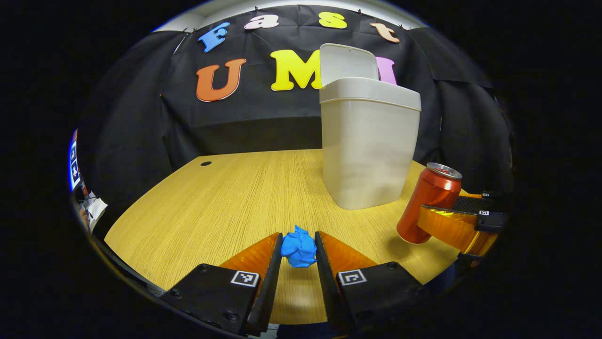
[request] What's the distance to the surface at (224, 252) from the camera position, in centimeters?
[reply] Roughly 18.6 cm
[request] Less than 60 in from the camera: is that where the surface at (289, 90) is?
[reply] Yes
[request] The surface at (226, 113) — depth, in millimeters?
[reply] Roughly 607 mm
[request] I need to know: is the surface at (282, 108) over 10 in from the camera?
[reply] Yes
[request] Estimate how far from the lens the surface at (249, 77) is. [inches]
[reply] Roughly 21.6 in
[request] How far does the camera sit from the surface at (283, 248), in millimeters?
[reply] Roughly 116 mm
